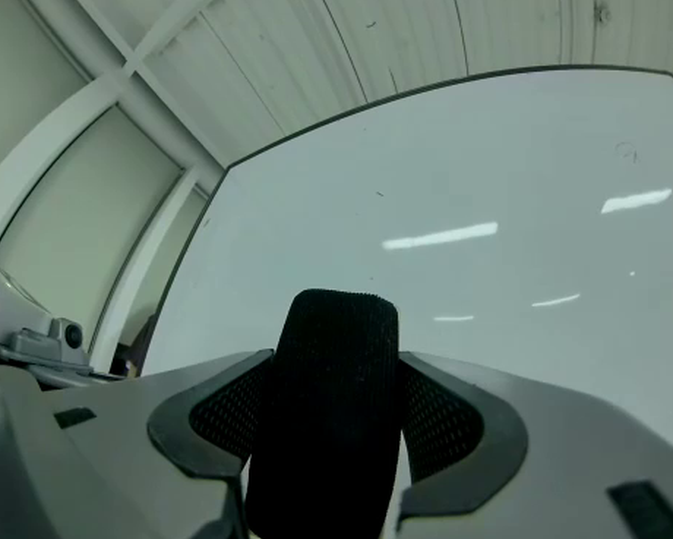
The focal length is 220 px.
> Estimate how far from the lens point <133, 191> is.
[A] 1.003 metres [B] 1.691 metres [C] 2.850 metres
[A]
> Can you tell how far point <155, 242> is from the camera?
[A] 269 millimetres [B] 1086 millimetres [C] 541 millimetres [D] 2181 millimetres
[B]
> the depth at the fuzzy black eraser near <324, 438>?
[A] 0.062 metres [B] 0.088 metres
[B]
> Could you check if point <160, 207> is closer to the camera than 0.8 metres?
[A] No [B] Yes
[A]
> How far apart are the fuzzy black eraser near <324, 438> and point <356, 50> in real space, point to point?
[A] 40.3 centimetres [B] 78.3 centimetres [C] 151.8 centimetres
[C]
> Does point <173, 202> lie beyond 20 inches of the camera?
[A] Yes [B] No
[A]
